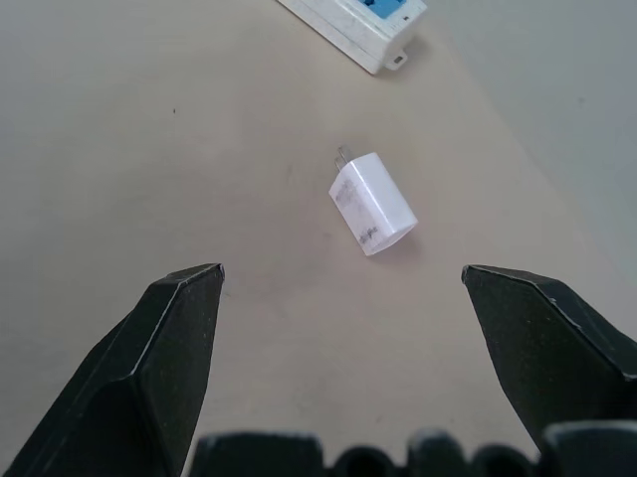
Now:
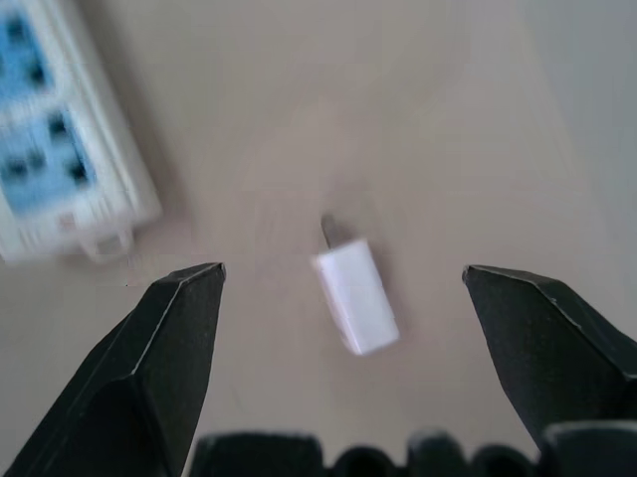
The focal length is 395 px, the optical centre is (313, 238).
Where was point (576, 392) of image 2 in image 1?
on the gripper
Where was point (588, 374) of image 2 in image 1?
on the gripper
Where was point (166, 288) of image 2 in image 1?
on the gripper
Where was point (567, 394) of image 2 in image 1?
on the gripper
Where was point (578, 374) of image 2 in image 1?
on the gripper
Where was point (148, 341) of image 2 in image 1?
on the gripper
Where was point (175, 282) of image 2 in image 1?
on the gripper
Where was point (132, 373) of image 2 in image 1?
on the gripper
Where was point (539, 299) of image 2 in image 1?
on the gripper
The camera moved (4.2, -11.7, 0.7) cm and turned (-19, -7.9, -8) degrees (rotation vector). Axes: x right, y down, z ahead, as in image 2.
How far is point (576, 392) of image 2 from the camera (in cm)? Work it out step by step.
In image 1: it moves with the camera, so can't triangulate
Depth ≈ 6.5 cm
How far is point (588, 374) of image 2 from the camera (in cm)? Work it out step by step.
In image 1: it moves with the camera, so can't triangulate
Depth ≈ 6.3 cm
